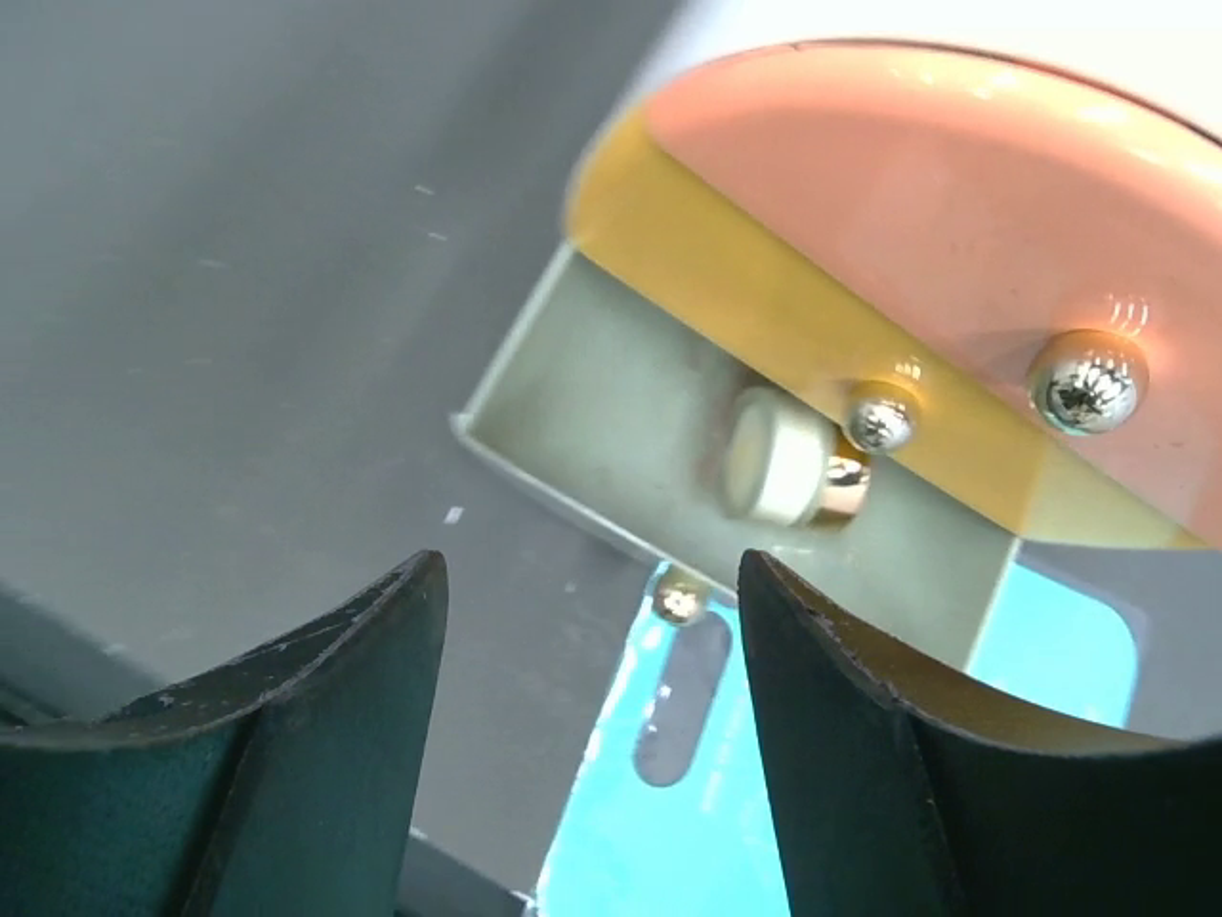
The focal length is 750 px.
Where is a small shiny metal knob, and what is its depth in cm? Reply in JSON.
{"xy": [1089, 381], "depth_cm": 15.6}
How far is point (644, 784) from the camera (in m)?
0.345
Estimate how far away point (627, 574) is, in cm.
34.8
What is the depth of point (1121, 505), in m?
0.230
